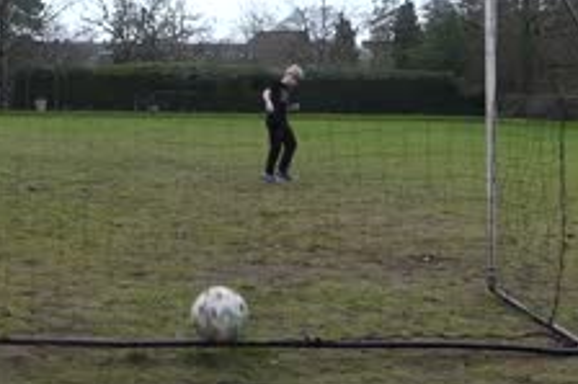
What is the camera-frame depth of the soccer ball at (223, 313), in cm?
551.6
